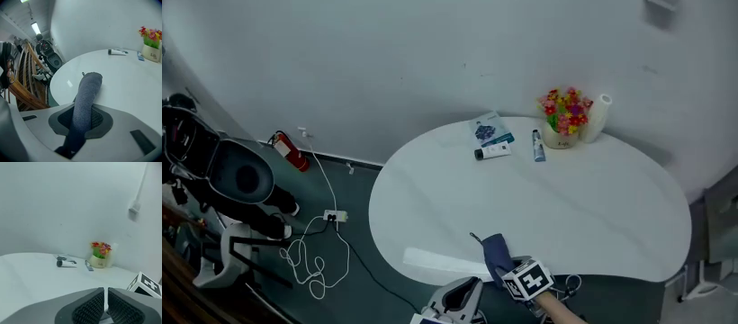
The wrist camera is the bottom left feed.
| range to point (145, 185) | 56.8 cm |
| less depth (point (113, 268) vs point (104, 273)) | Point (104, 273) |
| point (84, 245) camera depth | 66.8 cm |
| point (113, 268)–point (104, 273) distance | 14.9 cm |
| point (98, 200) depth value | 59.9 cm |
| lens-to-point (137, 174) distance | 54.4 cm |
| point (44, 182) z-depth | 55.3 cm |
